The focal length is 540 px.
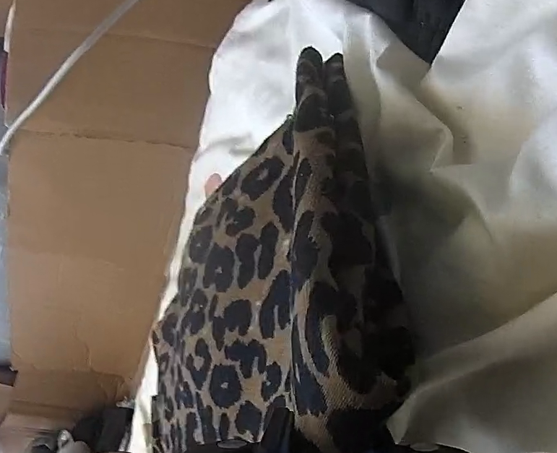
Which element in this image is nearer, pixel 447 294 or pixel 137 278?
pixel 447 294

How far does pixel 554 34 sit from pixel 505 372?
0.093 metres

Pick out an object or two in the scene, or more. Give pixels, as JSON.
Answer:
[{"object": "leopard-print garment", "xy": [277, 267]}]

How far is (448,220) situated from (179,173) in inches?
18.08

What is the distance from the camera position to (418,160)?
172 millimetres

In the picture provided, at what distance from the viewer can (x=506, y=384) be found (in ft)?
0.397

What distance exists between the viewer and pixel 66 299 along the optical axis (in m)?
0.720

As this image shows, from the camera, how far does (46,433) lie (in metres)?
0.936

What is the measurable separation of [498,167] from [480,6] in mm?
60

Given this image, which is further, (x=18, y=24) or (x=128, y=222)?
(x=128, y=222)

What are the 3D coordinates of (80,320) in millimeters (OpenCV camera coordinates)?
(-295, 131, 759)

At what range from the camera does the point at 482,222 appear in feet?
0.442

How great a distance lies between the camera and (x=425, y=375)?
0.478 feet

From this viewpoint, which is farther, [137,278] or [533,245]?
[137,278]

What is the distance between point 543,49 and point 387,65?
2.50 inches

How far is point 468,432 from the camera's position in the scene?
0.130 metres

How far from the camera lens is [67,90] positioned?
47.6 cm

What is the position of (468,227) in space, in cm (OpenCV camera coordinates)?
(5.1, 0.0, 14.1)
